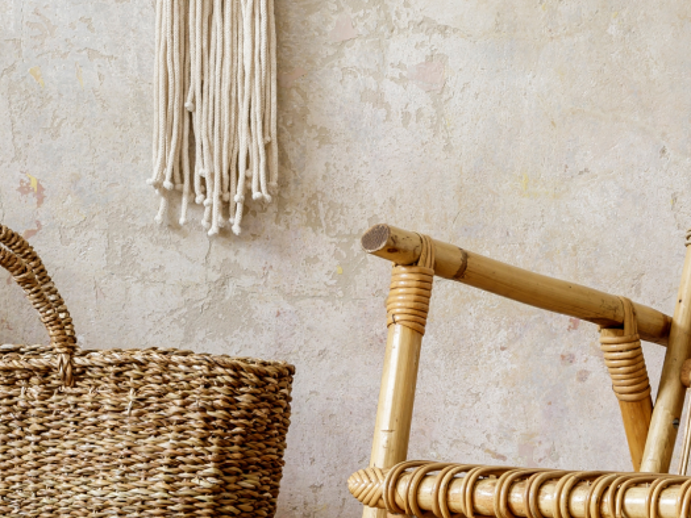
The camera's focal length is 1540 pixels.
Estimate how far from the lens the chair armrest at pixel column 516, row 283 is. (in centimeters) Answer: 154 cm
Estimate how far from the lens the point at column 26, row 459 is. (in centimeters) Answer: 181 cm
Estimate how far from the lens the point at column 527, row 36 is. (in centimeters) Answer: 223 cm
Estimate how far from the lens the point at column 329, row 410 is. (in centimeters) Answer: 221 cm
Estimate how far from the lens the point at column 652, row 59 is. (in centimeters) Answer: 220 cm
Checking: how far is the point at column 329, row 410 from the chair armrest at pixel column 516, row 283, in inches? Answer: 29 in
